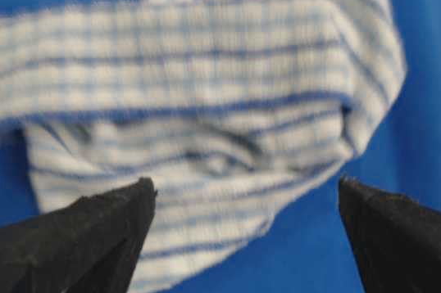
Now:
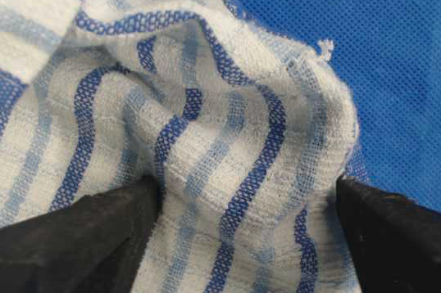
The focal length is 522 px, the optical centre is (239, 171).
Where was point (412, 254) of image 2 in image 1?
on the gripper
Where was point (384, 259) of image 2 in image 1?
on the gripper
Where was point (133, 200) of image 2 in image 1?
on the gripper
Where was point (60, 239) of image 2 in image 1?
on the gripper
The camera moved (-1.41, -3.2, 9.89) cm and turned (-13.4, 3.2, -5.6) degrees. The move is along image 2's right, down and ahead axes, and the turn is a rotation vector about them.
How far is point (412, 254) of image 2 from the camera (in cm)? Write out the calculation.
In image 1: it moves with the camera, so can't triangulate
Depth: about 10.3 cm
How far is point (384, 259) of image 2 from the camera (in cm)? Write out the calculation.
In image 1: it moves with the camera, so can't triangulate
Depth: about 12.2 cm
